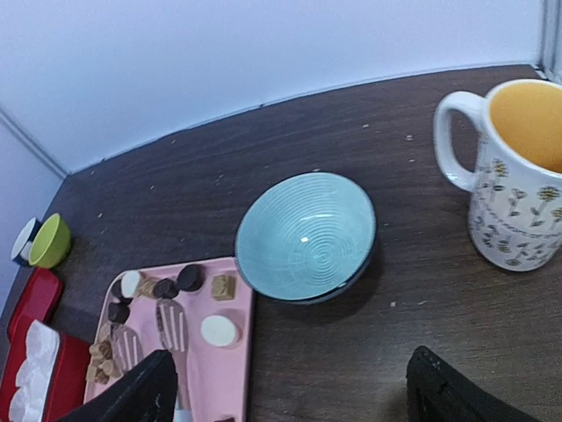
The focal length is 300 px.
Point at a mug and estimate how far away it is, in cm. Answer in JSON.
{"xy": [514, 184], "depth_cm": 12.8}
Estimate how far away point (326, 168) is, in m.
0.330
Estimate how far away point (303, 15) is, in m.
0.359
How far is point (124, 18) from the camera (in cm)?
37.7
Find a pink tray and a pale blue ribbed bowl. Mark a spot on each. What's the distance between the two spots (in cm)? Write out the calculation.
Pink tray: pixel (217, 371), depth ≈ 23.5 cm
Pale blue ribbed bowl: pixel (305, 237), depth ≈ 26.2 cm
Difference across the image ≈ 14.3 cm
Depth difference = 26.2 − 23.5 = 2.7 cm
Straight-line distance = √(difference across the image² + depth difference²) = √(14.3² + 2.7²) = 14.6 cm
